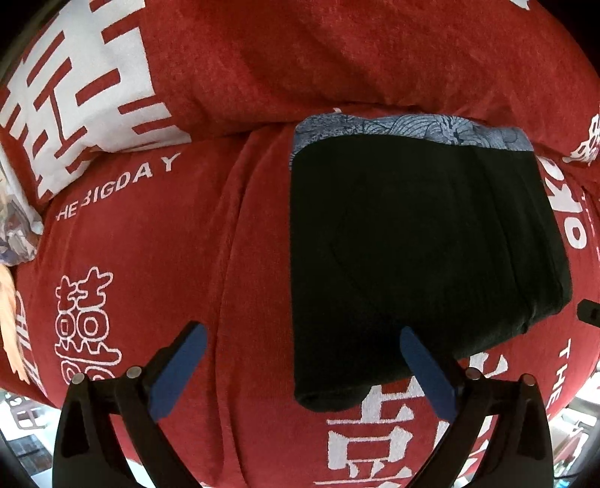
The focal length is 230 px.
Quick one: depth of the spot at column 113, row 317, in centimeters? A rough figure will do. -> About 19 cm from the camera.
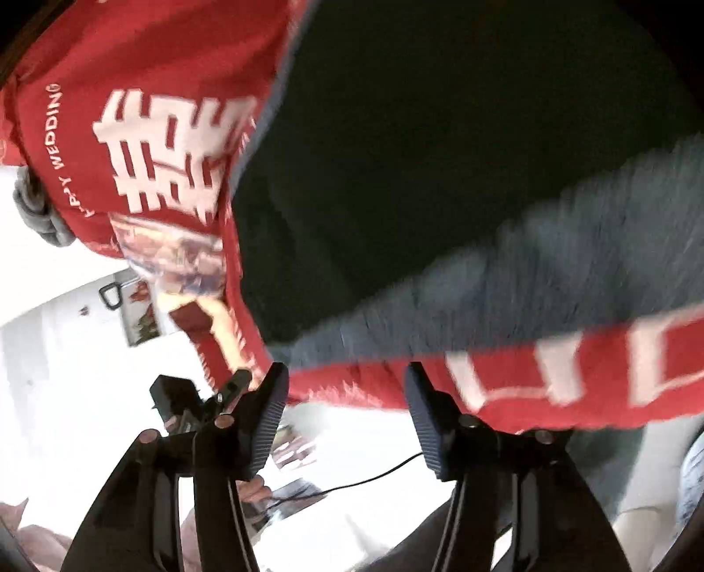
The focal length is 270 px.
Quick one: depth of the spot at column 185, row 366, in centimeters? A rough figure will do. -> About 244 cm from the camera.
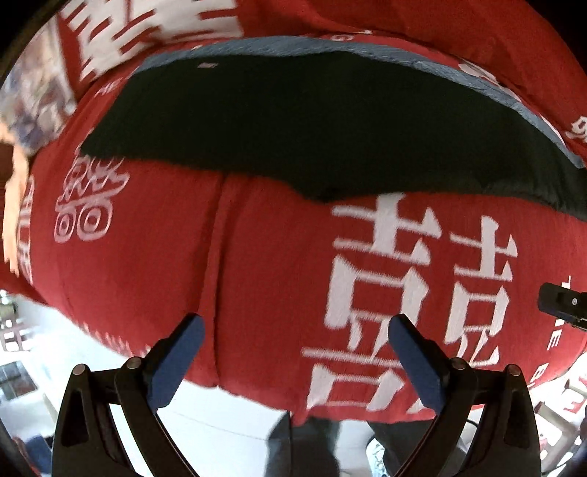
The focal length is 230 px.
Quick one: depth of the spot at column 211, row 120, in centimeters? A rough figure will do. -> About 18 cm from the camera.
